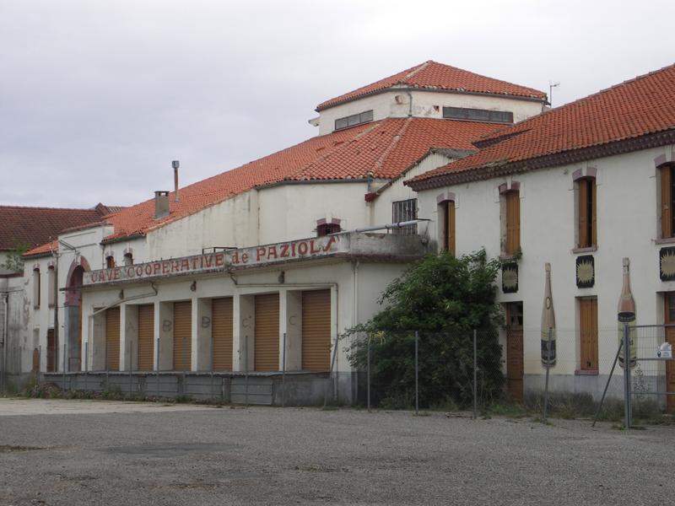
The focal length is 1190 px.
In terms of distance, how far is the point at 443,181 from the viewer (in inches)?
1358

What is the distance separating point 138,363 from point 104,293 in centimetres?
406

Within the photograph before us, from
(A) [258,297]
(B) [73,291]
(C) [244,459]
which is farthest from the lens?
(B) [73,291]

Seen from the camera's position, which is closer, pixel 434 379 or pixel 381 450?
pixel 381 450

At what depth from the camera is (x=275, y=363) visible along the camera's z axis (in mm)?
38625

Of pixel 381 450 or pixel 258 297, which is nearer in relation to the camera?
pixel 381 450

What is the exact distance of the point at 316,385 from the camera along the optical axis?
3441 cm

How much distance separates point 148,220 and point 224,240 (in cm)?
597

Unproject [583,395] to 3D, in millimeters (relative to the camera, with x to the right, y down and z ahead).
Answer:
(5997, 3466, 29031)

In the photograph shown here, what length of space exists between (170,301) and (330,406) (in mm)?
12491

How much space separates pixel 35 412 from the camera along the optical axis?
104 ft

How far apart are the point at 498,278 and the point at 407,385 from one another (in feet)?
12.7

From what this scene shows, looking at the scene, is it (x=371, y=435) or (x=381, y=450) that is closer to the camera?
(x=381, y=450)

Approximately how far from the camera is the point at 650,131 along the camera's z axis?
1086 inches

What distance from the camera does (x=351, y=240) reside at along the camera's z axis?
34625mm

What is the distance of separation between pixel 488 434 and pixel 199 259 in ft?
68.2

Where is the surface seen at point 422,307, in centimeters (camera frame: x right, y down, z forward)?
(231, 148, 3247)

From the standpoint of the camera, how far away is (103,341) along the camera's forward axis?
49.4m

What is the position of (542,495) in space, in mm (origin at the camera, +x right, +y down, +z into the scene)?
(2296, 2711, 13305)

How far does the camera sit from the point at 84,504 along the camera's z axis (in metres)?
12.4

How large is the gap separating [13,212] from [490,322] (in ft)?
162

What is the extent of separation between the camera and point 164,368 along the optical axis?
44531mm

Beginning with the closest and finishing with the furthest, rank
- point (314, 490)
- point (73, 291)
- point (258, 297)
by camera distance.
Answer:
point (314, 490)
point (258, 297)
point (73, 291)
